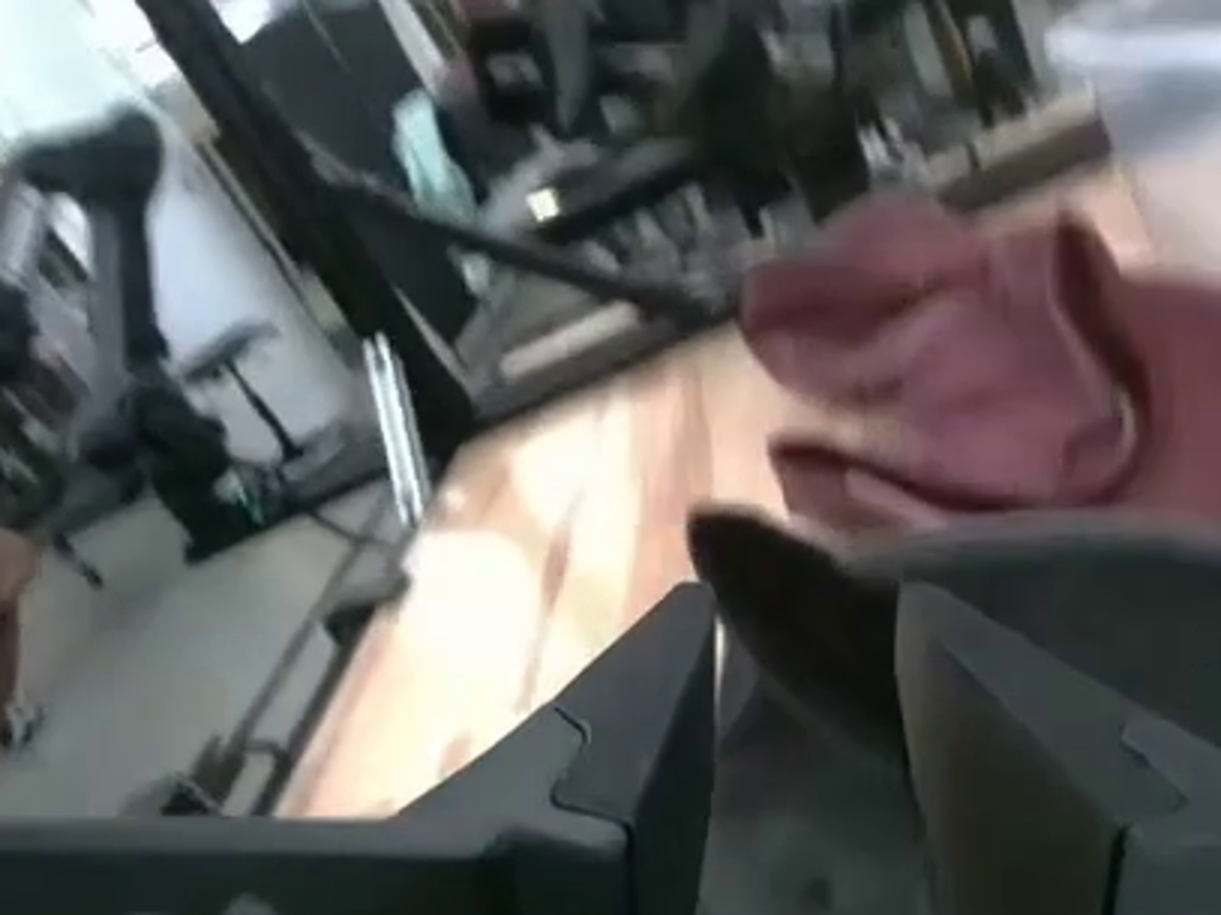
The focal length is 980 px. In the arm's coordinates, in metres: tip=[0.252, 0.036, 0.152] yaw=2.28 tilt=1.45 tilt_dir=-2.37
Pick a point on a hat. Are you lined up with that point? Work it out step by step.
Hat: pixel (1060, 382)
Spot straight below the gripper: below the picture
Offset right in the picture ≈ 0.084 m
Offset up in the picture ≈ 0.309 m
Picture right, in the arm's axes = (cos(yaw), sin(yaw)) = (cos(2.28), sin(2.28)) = (-0.651, 0.759)
Picture up, in the arm's axes = (-sin(yaw), cos(yaw)) = (-0.759, -0.651)
Move = offset right × picture right + offset up × picture up = 0.084 × (-0.651, 0.759) + 0.309 × (-0.759, -0.651) = (-0.289, -0.137) m
New position = tip + move = (0.252, 0.036) + (-0.289, -0.137) = (-0.037, -0.101) m
Distance to move = √((-0.289)² + (-0.137)²) = 0.320 m
Lined up (within 0.02 m)? 0.320 ≥ 0.02, so no
